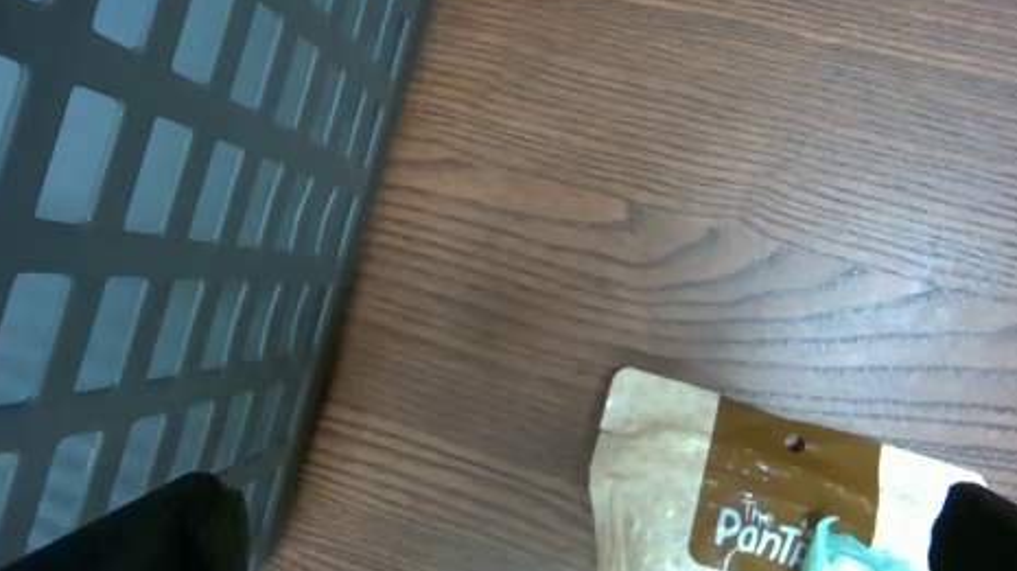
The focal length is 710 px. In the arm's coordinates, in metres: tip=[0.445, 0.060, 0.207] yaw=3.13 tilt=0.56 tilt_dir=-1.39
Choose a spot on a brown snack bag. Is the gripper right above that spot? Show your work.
Brown snack bag: pixel (720, 475)
Spot straight below the gripper: (632, 393)
Gap right in the image: about 0.035 m
Gap up in the image: about -0.030 m
Image right, in the arm's axes = (cos(yaw), sin(yaw)) = (cos(3.13), sin(3.13)) = (-1.000, 0.012)
Image up, in the arm's axes = (-sin(yaw), cos(yaw)) = (-0.012, -1.000)
Move = gap right * image right + gap up * image up = 0.035 * (-1.000, 0.012) + (-0.030) * (-0.012, -1.000) = (-0.035, 0.030) m
Target = tip + move = (0.445, 0.060) + (-0.035, 0.030) = (0.410, 0.090) m
Distance to move = sqrt((-0.035)^2 + 0.030^2) = 0.046 m
Lined up (within 0.02 m)? 0.046 >= 0.02, so no
